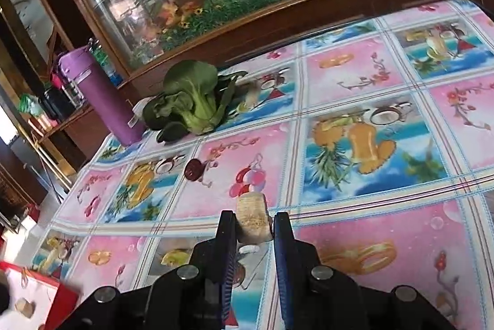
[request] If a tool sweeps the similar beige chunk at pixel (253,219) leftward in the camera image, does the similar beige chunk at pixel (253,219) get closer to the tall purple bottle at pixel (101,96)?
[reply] yes
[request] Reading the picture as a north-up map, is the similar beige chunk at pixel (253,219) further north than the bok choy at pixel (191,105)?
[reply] no
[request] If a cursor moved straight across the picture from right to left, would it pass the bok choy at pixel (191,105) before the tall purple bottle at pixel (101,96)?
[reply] yes
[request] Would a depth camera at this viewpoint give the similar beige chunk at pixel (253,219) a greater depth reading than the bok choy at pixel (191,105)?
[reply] no
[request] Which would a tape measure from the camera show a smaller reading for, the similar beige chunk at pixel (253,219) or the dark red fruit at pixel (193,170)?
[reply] the similar beige chunk
